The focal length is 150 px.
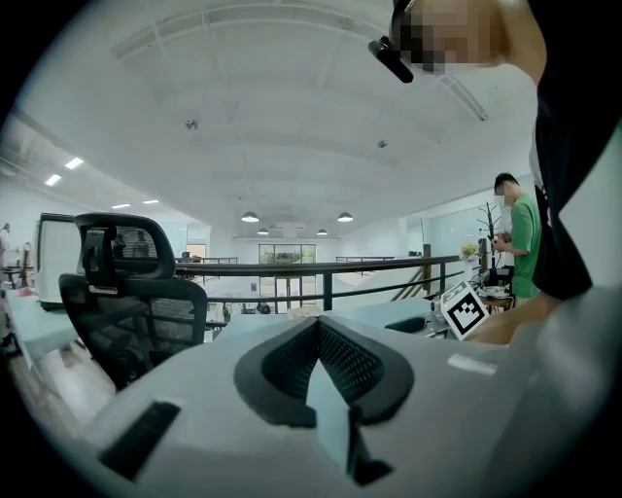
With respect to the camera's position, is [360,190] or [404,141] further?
[360,190]

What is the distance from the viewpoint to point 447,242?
3.708 metres

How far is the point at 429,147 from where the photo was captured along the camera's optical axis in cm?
265.1

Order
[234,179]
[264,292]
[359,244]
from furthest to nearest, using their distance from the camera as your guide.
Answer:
[264,292], [359,244], [234,179]

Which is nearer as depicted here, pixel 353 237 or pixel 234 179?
pixel 234 179

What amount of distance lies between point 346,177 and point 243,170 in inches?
127.42

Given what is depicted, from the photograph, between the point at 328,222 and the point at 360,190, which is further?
the point at 328,222

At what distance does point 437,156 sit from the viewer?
2.486 meters

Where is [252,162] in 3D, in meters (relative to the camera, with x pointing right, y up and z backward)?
(-1.751, 2.288, -3.551)

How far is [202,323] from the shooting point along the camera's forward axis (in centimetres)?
33.2

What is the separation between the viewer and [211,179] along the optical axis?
3.745 metres

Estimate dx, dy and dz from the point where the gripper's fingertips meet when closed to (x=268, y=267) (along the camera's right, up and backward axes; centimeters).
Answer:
(-30.7, -9.0, -79.4)

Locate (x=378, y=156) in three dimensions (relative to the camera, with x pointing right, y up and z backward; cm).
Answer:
(167.4, 238.6, -337.3)

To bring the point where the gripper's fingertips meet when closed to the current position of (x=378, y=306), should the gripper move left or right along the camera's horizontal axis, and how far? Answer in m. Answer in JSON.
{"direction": "right", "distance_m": 0.389}

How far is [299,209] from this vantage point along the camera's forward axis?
5824mm

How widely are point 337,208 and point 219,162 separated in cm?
458.8

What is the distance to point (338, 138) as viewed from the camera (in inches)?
112.83

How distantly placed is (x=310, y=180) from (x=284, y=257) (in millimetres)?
3232

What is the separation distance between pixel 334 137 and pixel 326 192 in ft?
8.309

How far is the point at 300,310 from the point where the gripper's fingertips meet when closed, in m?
0.664

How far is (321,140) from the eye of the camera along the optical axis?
2942 mm

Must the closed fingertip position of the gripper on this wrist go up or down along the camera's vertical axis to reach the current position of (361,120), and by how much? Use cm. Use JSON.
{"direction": "up", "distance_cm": 252.5}

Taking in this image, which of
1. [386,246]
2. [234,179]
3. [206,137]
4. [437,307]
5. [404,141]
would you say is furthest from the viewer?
[386,246]

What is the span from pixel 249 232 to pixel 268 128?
4341mm

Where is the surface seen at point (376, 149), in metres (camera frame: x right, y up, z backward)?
(1.520, 2.406, -3.118)

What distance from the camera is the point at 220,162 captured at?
3241 millimetres

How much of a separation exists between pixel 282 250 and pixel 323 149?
4151mm
